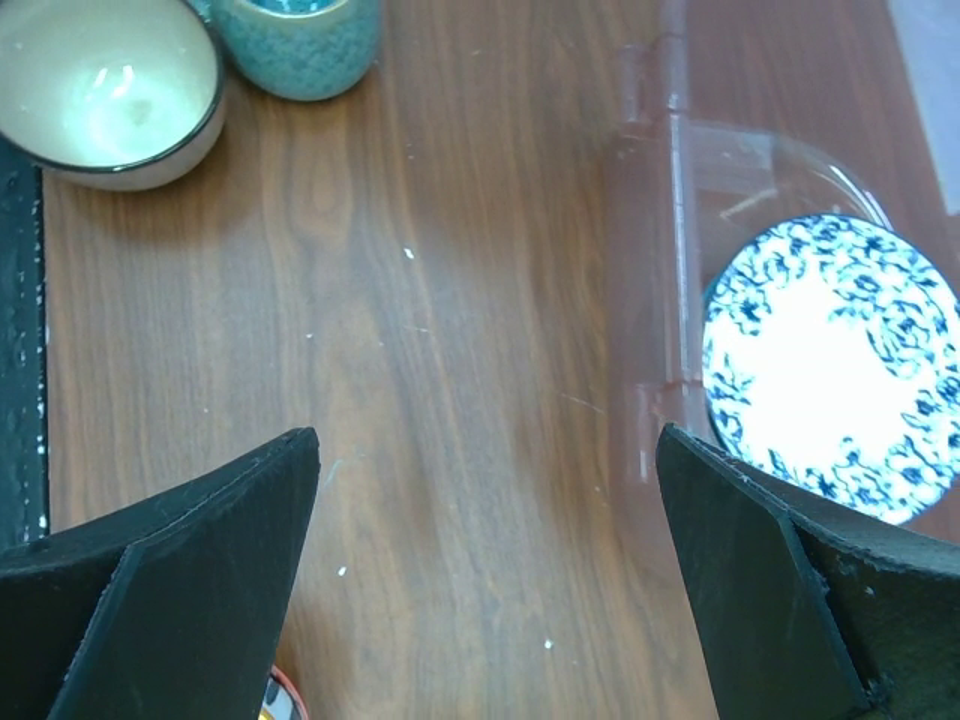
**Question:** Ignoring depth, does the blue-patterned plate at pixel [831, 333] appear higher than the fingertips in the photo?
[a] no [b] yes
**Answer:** b

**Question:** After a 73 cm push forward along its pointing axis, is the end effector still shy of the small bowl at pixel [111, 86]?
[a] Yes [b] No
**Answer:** b

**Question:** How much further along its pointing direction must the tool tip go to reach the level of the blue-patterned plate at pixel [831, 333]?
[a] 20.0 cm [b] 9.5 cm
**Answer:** a

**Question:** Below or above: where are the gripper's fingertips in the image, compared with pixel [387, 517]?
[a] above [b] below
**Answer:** a

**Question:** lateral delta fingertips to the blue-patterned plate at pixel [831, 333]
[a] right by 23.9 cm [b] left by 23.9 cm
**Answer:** a

